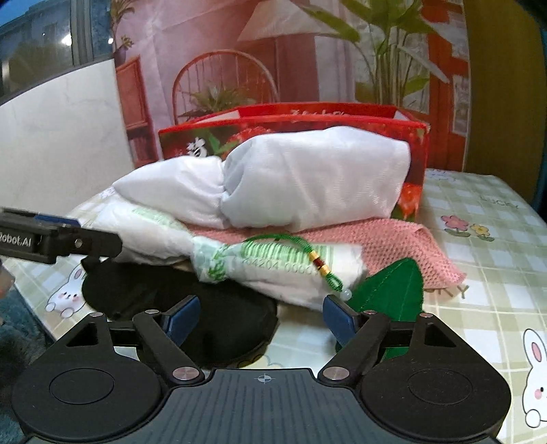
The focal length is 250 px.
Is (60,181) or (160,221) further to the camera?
(60,181)

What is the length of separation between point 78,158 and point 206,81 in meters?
0.770

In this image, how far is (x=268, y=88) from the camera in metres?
0.631

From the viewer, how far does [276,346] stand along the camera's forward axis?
0.173 metres

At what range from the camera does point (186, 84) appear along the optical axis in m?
0.734

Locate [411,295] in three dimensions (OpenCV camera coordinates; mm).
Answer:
(80, 30, 117)

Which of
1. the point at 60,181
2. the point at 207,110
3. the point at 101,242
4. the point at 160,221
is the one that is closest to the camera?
the point at 101,242

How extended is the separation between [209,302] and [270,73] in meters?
0.653

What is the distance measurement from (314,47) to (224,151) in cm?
49.1

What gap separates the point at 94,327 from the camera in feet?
0.238

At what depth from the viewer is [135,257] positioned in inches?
9.17

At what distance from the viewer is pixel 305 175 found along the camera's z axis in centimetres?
17.2

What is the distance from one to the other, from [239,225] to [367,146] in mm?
126

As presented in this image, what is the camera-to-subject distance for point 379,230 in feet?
0.641

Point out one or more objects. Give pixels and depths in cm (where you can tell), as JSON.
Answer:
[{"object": "pink knitted cloth", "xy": [386, 243], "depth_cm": 19.2}, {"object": "green felt leaf", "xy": [393, 290], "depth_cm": 12.1}, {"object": "green cord", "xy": [300, 242]}, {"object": "red strawberry box", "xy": [294, 118], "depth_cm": 22.5}]

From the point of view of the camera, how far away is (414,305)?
11.7 cm

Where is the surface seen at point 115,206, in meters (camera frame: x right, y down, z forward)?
(-0.144, -0.032, 0.222)

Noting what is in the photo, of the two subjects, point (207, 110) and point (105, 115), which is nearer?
point (207, 110)
